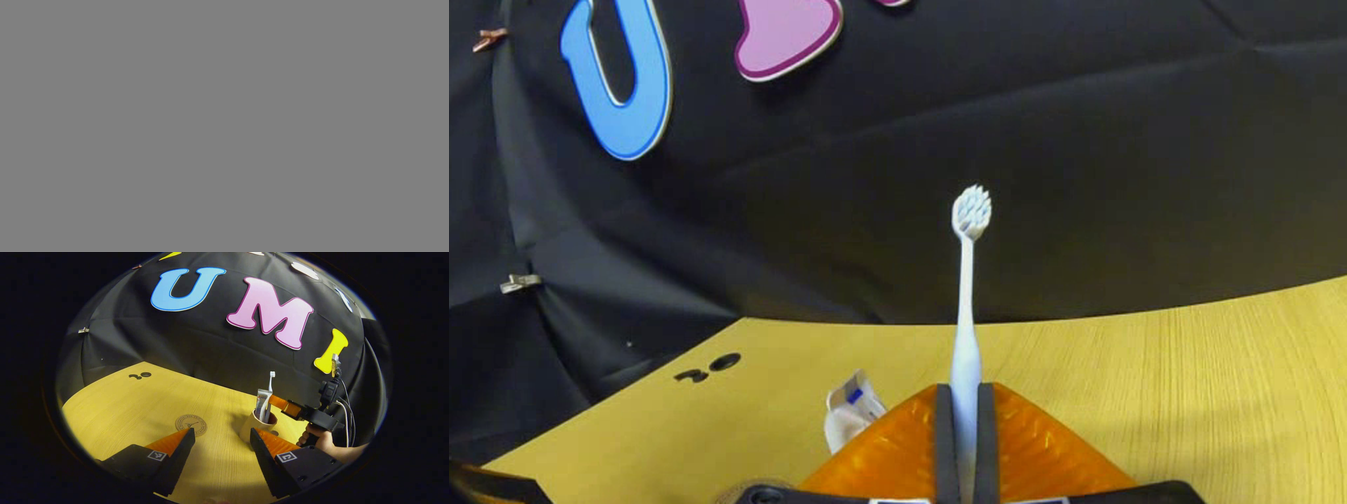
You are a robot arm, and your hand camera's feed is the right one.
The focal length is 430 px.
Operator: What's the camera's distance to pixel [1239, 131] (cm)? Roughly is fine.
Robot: Approx. 20 cm
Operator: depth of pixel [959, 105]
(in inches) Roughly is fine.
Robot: Approx. 11 in
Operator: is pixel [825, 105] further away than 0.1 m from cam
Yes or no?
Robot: Yes
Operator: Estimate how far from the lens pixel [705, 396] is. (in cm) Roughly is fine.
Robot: Approx. 48 cm
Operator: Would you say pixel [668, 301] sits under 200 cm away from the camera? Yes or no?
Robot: Yes
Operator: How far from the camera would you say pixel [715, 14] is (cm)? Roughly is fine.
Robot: Approx. 31 cm
